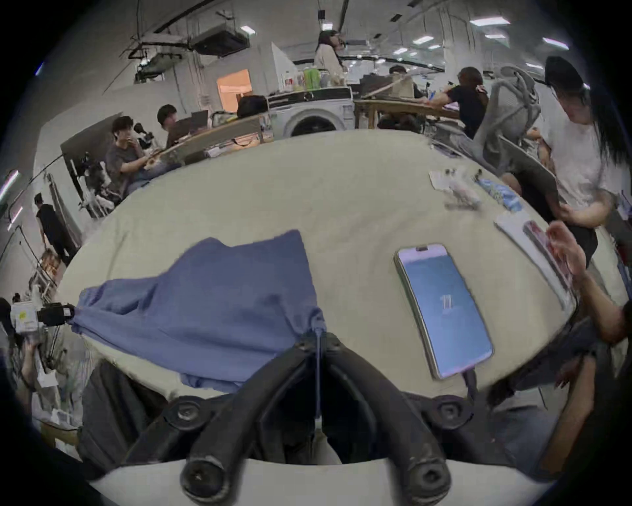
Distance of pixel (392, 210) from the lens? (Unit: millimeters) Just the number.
284
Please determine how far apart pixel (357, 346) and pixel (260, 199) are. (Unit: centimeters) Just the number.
32.8
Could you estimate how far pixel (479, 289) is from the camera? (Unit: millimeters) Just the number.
160
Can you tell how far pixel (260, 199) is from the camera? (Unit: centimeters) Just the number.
36.7
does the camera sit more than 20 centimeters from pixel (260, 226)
yes
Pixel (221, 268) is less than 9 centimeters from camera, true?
no
